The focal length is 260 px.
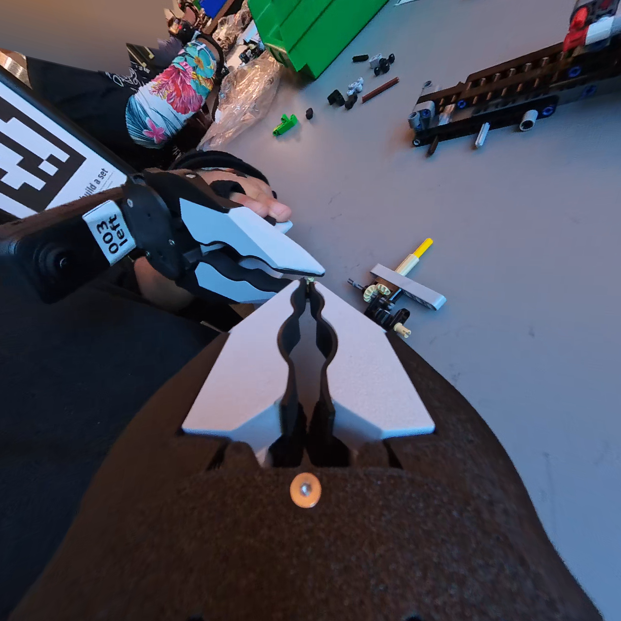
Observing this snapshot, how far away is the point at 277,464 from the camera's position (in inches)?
6.81

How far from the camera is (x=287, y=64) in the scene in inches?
16.11

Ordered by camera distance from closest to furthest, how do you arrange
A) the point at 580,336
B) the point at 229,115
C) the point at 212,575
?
1. the point at 212,575
2. the point at 580,336
3. the point at 229,115

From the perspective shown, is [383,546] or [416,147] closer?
[383,546]

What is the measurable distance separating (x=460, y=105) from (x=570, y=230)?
0.389 feet

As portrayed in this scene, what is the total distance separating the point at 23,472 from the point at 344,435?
209mm

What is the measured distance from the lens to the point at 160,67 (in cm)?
87.1

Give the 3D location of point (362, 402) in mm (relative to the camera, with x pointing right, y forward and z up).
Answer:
(14, 71, -25)

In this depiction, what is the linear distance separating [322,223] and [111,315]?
22.8 cm

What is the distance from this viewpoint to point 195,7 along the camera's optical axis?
7.062ft

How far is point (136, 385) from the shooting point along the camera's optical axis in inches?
8.81

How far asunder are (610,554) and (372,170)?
0.861 feet

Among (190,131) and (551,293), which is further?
(190,131)

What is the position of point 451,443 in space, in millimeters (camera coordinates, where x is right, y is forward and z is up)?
(33, 61, -31)

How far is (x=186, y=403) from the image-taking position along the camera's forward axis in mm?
70

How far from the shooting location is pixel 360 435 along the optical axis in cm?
6.7

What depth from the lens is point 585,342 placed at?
111mm
